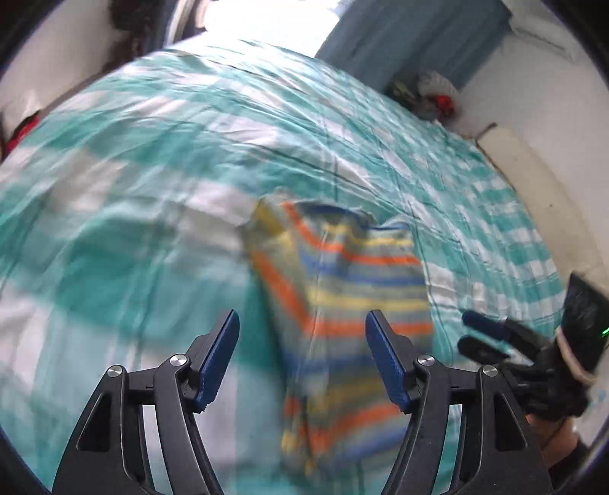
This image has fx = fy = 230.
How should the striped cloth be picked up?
Pinch a fold or edge of the soft fabric between the fingers and lift it gently.

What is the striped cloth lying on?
The striped cloth is on a bed with a teal and white checked cover.

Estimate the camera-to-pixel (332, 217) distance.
About 10.1 inches.

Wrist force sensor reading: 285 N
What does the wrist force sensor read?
285 N

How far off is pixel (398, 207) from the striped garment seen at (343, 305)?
Around 10.7 inches.

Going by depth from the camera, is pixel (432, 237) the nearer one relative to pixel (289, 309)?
No

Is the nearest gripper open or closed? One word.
Open

